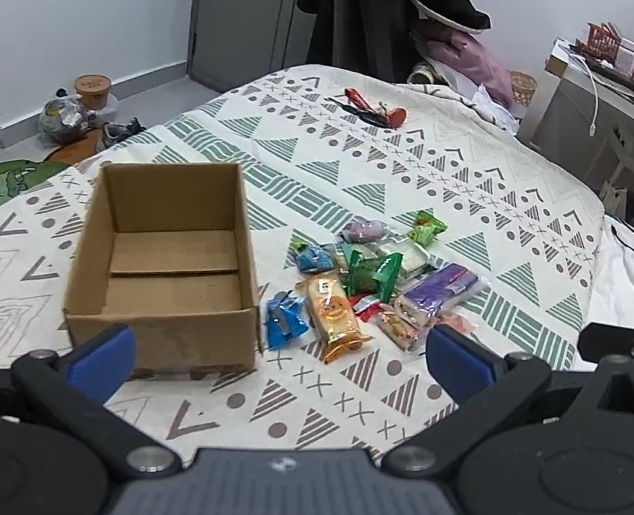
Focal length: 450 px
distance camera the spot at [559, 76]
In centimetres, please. 71.8 centimetres
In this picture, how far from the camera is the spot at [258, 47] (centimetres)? 161.1 centimetres
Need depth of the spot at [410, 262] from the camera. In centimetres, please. 51.3 centimetres
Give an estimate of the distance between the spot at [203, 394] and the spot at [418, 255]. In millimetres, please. 295 millimetres
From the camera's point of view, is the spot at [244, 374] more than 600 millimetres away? nope
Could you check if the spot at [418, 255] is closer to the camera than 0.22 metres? nope
